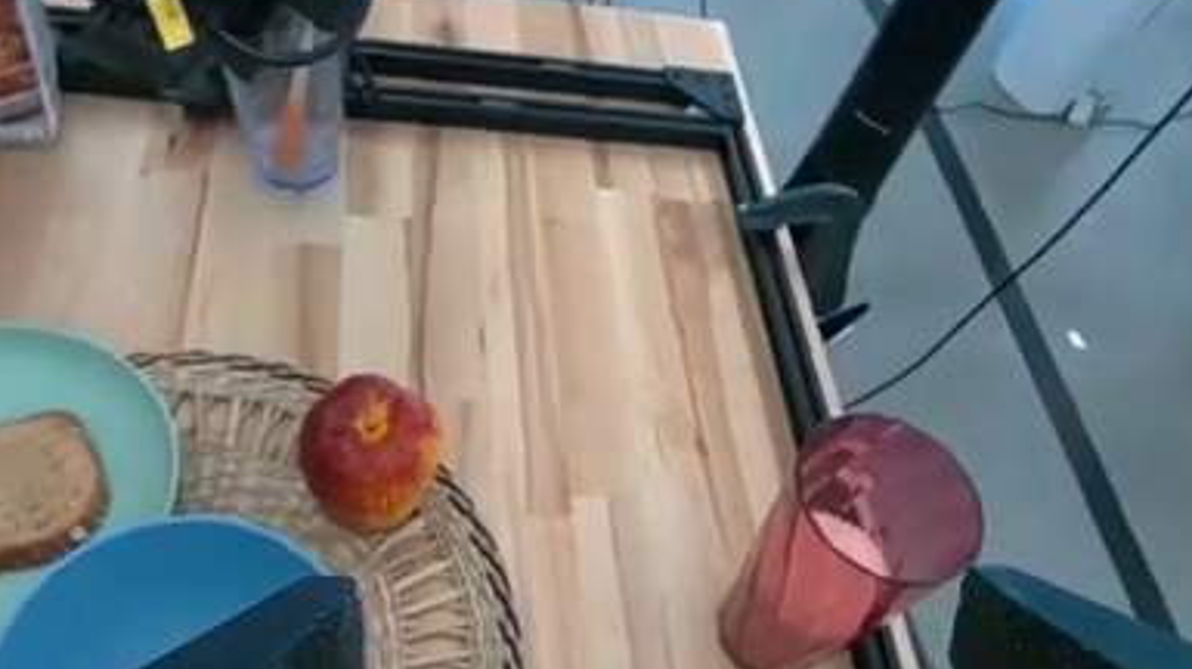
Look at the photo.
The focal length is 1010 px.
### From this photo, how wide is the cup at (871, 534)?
Around 7.6 centimetres

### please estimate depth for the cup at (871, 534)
Around 46.5 centimetres

